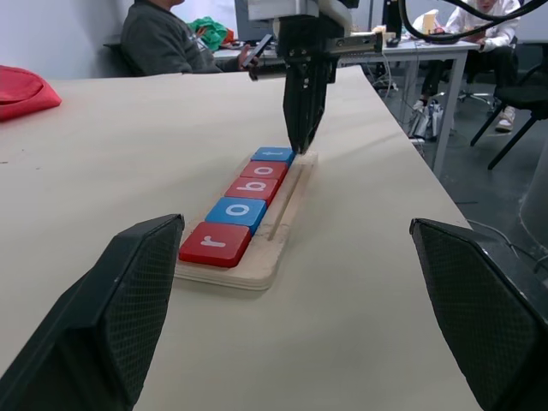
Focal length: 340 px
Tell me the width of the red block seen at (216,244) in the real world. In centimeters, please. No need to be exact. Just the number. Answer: 4
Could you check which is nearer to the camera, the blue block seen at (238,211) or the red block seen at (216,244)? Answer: red block
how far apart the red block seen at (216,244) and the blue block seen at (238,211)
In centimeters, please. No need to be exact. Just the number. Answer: 4
